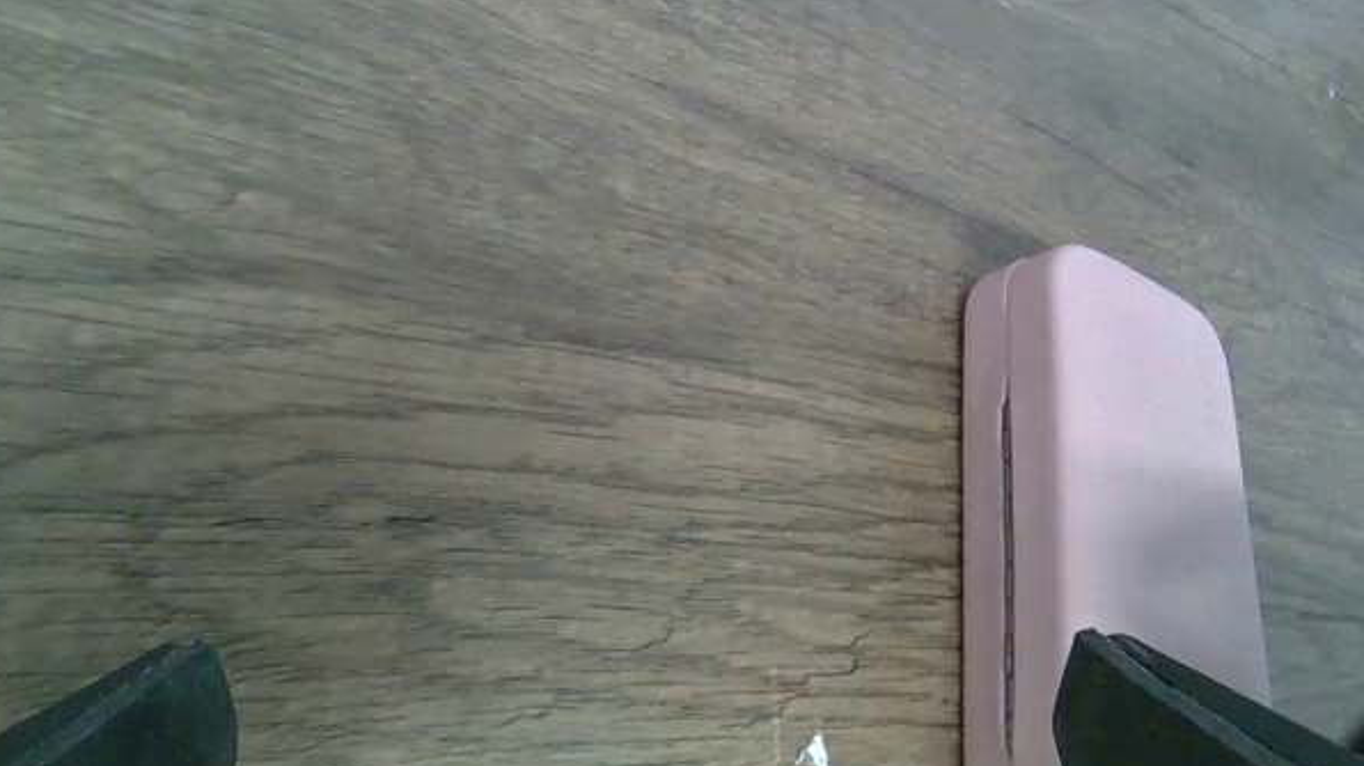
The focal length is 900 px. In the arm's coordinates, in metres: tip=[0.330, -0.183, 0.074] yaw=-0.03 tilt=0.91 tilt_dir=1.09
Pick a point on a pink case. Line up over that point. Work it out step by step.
Pink case: at (1101, 496)
Spot straight below the gripper: (455, 695)
Offset right in the picture: about 0.130 m
Offset up in the picture: about 0.040 m
Picture right, in the arm's axes = (cos(yaw), sin(yaw)) = (cos(-0.03), sin(-0.03)) = (1.000, -0.030)
Picture up, in the arm's axes = (-sin(yaw), cos(yaw)) = (0.030, 1.000)
Move = offset right * picture right + offset up * picture up = 0.130 * (1.000, -0.030) + 0.040 * (0.030, 1.000) = (0.131, 0.036) m
Target = tip + move = (0.330, -0.183) + (0.131, 0.036) = (0.461, -0.147) m
Length of the move = sqrt(0.131^2 + 0.036^2) = 0.136 m
Lined up already (within 0.02 m)? 0.136 >= 0.02, so no
